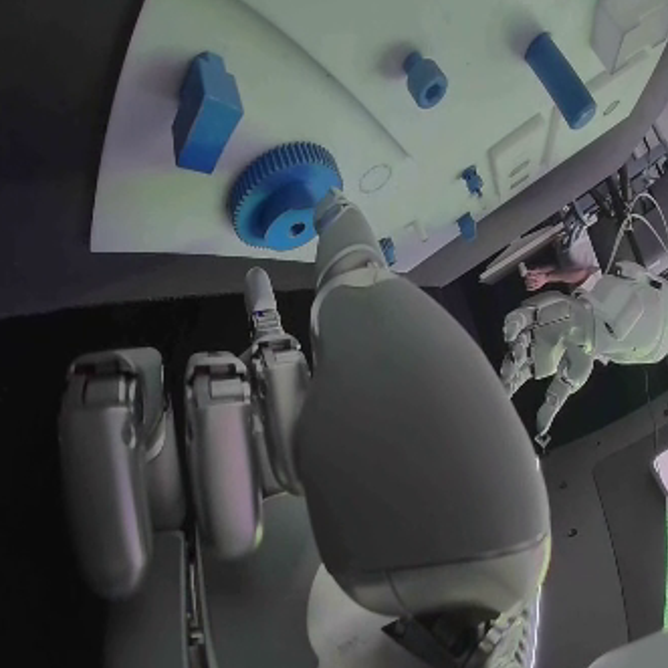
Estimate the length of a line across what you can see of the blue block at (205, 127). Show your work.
Physical size ~ 3.1 cm
Endpoints: (198, 170), (219, 54)
Size in the image = sqrt((219 - 198)**2 + (170 - 54)**2) = 118 px
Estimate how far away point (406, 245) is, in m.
0.300
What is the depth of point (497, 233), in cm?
45.3
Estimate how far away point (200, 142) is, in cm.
6.6
